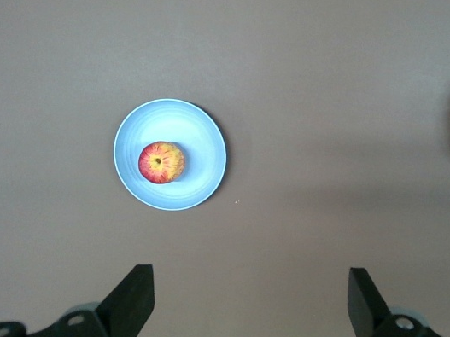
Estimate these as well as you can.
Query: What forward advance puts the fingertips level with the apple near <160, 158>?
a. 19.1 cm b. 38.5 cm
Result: b. 38.5 cm
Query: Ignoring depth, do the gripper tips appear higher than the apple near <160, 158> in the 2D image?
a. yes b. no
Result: b. no
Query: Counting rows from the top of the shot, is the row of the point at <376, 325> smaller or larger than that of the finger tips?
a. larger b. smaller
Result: a. larger
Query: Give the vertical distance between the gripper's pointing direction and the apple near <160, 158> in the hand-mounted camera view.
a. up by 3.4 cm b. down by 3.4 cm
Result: a. up by 3.4 cm
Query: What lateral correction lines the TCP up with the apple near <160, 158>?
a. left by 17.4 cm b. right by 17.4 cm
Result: a. left by 17.4 cm
